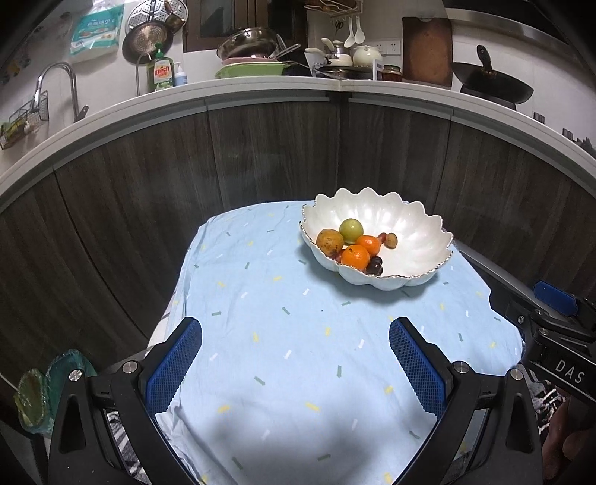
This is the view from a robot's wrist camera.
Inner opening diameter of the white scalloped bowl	269 millimeters
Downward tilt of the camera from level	36°
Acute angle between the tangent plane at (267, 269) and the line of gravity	90°
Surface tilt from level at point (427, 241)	50°
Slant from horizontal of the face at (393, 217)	48°
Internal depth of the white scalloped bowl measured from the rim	58 millimeters
